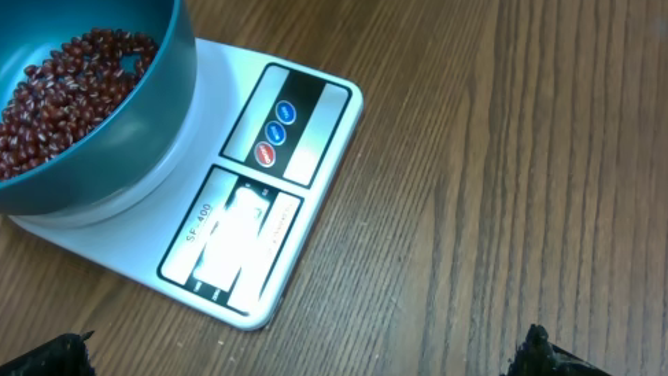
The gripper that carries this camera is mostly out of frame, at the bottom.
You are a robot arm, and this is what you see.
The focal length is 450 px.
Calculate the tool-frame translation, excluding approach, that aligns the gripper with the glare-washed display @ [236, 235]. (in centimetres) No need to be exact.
4 to the left, 5 down
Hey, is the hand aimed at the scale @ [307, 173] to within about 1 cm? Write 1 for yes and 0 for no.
0
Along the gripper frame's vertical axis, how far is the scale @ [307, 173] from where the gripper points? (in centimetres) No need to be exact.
2 down
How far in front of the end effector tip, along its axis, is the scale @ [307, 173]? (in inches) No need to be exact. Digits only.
6
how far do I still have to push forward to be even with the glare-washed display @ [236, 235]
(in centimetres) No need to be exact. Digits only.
13
